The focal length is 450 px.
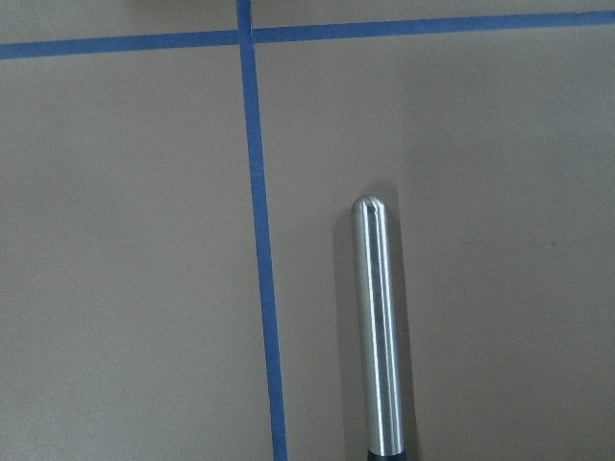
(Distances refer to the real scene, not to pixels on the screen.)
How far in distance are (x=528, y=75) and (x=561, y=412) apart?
0.802ft

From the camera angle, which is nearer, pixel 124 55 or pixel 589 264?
pixel 124 55

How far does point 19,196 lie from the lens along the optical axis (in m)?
0.298

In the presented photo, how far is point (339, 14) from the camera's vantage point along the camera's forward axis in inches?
11.96

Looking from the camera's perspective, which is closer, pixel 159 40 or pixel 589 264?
pixel 159 40

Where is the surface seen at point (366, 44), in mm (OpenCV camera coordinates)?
(40, -129, 306)

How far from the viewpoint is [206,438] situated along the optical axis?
31.2 cm

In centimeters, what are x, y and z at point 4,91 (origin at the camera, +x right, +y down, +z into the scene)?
(-20.1, -9.4, 29.4)

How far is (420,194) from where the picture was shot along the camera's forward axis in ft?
1.025

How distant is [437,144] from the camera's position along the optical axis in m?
0.312

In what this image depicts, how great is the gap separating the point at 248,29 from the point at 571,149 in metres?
0.241

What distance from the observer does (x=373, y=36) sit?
306mm

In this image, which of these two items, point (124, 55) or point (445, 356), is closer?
point (124, 55)

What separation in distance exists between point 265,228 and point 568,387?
24.8 centimetres

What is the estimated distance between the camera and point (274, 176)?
0.306 metres

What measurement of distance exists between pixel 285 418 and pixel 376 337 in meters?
0.085

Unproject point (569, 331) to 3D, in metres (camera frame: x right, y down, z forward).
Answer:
(0.189, 0.072, 0.323)

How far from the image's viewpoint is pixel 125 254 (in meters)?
0.303

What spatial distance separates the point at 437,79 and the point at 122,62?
0.702 ft

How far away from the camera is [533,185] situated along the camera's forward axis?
31.7 cm

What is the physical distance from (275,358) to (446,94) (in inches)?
8.62
